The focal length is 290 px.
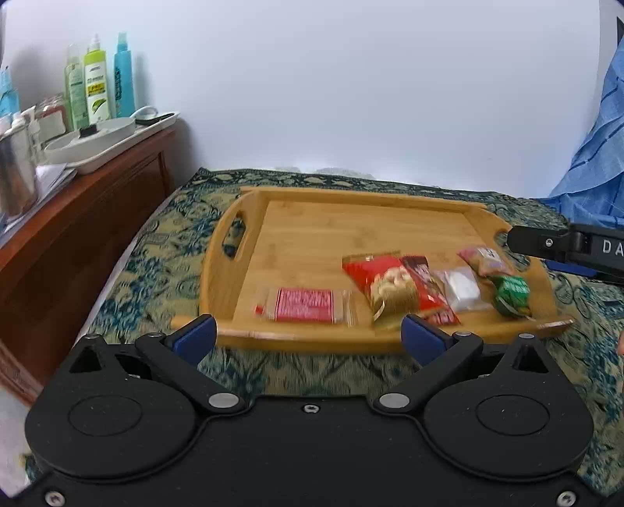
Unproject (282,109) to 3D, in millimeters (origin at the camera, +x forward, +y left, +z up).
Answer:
(523, 57, 267)

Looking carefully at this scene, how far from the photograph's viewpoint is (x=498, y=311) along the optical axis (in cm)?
23.2

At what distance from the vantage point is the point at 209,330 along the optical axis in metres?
0.119

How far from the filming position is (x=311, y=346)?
20.3 centimetres

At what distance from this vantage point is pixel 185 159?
1.904 ft

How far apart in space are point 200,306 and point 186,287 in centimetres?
6.8

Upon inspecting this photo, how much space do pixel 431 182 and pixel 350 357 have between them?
50.6 centimetres

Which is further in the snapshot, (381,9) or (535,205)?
(535,205)

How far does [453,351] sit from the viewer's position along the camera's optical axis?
0.266ft

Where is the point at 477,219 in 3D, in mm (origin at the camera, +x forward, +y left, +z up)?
(378, -245, 39)

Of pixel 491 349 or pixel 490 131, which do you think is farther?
pixel 490 131

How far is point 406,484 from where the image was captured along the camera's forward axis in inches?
1.40

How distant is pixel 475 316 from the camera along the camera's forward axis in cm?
23.4

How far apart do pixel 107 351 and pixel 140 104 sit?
0.629 m

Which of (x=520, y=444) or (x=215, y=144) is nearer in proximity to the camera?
(x=520, y=444)

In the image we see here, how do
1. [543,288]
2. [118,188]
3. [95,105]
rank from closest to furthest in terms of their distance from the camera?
[543,288], [118,188], [95,105]

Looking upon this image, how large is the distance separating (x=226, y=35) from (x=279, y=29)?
0.102m

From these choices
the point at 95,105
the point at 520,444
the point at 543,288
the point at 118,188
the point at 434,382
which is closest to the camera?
the point at 520,444

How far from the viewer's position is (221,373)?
200mm

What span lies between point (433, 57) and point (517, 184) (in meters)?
0.376

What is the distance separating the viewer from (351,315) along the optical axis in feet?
0.758

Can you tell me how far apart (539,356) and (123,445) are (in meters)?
0.114

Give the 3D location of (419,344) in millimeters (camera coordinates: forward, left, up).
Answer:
(113, -46, -42)
